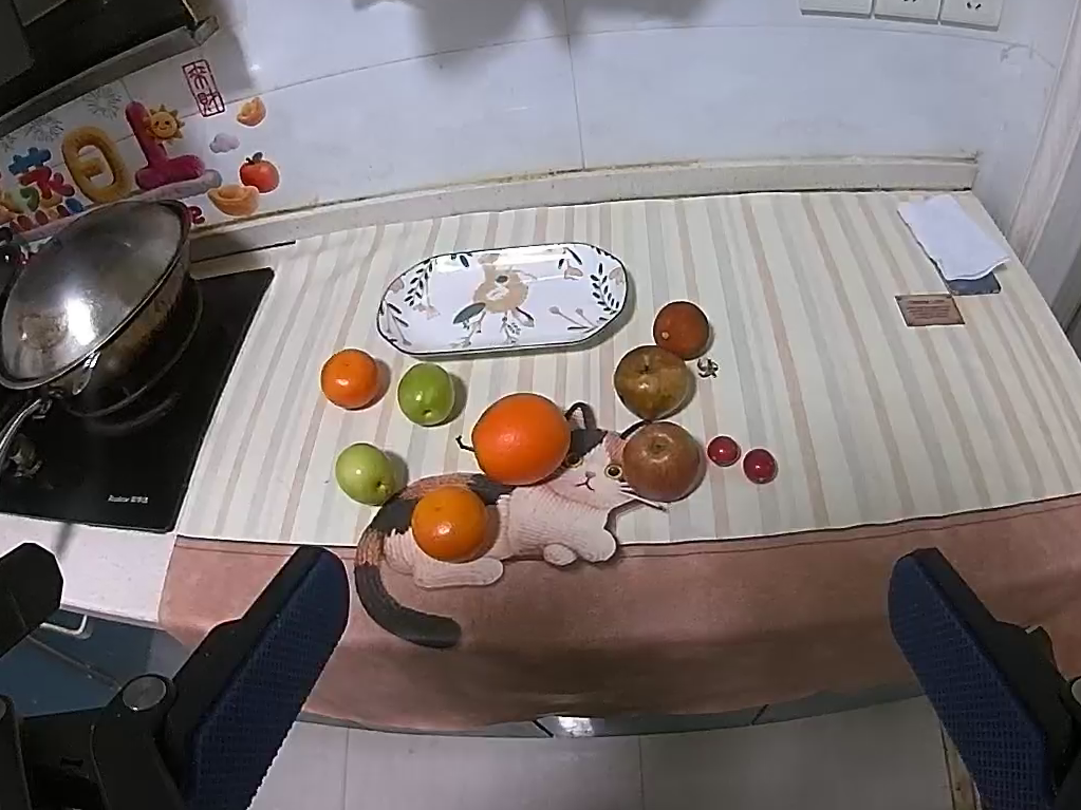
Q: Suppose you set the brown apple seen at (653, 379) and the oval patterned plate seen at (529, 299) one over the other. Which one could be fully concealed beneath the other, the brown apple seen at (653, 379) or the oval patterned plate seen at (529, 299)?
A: The brown apple.
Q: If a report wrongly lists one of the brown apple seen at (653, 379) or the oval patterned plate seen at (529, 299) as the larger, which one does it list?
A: The brown apple.
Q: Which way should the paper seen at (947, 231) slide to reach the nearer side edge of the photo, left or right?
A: Right.
